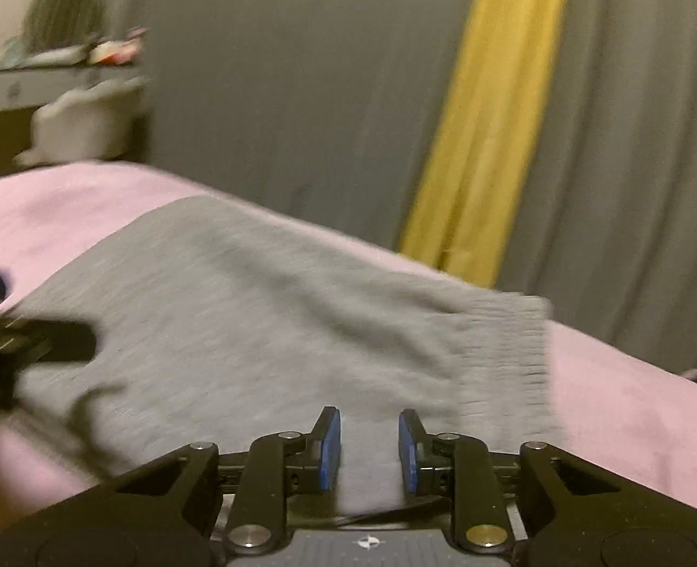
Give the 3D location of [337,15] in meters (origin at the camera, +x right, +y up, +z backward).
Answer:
(-0.046, 0.846, -1.044)

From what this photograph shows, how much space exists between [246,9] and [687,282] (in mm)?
1776

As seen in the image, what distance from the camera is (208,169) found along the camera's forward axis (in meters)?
1.42

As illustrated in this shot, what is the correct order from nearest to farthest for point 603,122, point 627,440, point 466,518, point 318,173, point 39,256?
point 466,518 < point 627,440 < point 39,256 < point 603,122 < point 318,173

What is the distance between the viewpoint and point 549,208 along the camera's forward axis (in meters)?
1.02

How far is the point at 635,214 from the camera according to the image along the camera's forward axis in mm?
959

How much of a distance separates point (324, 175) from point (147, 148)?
3.115 ft

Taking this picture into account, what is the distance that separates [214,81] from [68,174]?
959 millimetres

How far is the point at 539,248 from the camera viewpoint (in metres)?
1.07

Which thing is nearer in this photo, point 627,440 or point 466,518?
point 466,518

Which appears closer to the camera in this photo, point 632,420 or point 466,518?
point 466,518

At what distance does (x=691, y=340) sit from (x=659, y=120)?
0.74 meters

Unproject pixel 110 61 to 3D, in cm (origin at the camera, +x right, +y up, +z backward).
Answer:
(-117.6, 112.5, -147.5)

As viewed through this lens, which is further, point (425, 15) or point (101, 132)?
point (101, 132)

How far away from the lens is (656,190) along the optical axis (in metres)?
0.91

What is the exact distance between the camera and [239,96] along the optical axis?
50.11 inches

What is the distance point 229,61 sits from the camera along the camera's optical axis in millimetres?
1253

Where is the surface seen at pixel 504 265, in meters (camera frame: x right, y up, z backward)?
(0.458, 0.059, -1.114)

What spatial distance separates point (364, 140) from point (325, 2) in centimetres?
50.6

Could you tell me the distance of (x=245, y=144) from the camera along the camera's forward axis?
1316 mm

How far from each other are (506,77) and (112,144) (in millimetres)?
1441

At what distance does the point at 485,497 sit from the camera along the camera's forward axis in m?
0.06

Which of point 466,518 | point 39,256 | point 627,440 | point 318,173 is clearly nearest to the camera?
point 466,518
